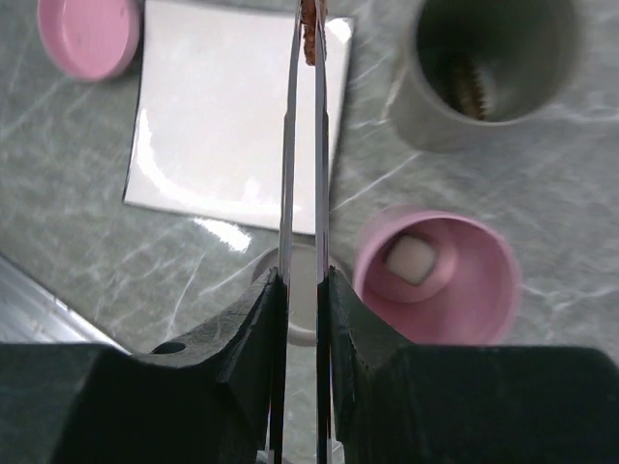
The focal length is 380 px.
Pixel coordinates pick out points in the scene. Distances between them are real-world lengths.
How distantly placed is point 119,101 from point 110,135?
3.9 centimetres

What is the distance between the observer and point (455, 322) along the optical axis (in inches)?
12.13

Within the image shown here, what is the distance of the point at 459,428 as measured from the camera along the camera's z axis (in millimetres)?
30

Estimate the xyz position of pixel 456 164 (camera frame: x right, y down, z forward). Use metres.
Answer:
(0.143, -0.067, 0.388)

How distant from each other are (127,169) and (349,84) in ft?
0.857

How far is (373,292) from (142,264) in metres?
0.262

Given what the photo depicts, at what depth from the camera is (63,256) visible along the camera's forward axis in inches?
17.42

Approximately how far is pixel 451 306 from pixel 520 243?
0.379 feet

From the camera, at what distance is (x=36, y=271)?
1.471ft

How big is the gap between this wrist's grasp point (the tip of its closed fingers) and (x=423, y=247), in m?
0.243

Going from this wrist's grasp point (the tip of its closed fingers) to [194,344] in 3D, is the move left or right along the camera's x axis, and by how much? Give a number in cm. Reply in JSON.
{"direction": "left", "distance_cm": 1.9}

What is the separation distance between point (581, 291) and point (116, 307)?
1.677 ft

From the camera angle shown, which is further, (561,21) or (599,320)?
(599,320)

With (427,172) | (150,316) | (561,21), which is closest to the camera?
(561,21)

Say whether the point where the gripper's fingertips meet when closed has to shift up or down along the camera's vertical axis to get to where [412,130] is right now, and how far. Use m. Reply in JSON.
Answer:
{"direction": "up", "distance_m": 0.105}

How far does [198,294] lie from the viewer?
0.430m

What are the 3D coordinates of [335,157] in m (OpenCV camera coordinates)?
(0.019, -0.076, 0.400)

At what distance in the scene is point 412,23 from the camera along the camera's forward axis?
0.235 metres

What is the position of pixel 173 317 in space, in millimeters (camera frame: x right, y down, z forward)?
(-165, 101, 436)

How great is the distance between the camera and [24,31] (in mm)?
419

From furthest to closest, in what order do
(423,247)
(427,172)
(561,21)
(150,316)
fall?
(150,316) > (427,172) > (423,247) > (561,21)

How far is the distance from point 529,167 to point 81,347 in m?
0.426

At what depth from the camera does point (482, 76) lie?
35.9 centimetres

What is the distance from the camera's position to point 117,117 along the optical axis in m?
0.418

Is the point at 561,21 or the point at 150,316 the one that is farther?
the point at 150,316

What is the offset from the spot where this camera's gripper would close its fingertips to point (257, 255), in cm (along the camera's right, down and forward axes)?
(-5.9, 1.0, 26.9)

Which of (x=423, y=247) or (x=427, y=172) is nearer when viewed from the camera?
(x=423, y=247)
